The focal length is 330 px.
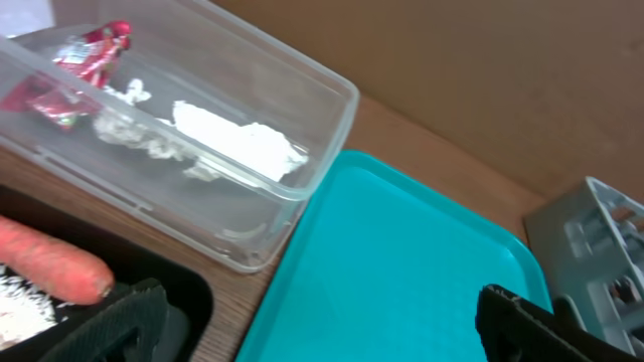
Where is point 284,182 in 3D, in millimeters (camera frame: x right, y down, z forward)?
(-41, 1, 340)

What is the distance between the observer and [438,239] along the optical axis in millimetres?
388

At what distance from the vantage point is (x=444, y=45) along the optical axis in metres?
0.49

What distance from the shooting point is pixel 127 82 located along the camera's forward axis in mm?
351

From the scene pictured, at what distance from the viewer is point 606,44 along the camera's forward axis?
0.44 metres

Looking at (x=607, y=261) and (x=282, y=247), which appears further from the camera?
(x=607, y=261)

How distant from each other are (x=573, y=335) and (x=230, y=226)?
0.26 meters

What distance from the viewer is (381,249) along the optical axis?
0.34 m

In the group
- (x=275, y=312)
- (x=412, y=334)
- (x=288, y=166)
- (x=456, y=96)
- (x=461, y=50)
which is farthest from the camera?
(x=456, y=96)

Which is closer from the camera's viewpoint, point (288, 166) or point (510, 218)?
point (288, 166)

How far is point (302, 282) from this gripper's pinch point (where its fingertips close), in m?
0.19

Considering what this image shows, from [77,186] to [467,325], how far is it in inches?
14.54

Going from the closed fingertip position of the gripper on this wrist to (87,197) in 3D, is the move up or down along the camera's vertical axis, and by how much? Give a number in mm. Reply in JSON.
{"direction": "up", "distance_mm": 21}

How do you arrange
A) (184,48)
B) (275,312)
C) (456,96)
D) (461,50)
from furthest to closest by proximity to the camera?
(456,96)
(461,50)
(184,48)
(275,312)

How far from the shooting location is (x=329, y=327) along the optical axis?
10.39 inches

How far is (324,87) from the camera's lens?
1.128 ft

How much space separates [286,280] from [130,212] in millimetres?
136

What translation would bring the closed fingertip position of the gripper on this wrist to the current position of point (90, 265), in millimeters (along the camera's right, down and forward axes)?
(-142, 18, 103)

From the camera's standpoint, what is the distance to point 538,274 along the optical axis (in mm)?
402

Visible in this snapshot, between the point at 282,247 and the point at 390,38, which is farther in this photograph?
the point at 390,38

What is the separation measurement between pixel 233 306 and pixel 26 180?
0.18m

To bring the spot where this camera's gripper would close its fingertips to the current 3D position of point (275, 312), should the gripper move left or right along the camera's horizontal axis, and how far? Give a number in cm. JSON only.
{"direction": "left", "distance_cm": 3.6}

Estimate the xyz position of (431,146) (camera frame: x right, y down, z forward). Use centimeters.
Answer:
(17.9, -5.9, 54.4)

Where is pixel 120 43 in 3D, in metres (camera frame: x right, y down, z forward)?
(-0.205, -0.140, 0.327)

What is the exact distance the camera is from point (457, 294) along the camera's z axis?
343 mm

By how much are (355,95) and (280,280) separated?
0.19 m

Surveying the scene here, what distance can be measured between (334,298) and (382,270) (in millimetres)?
65
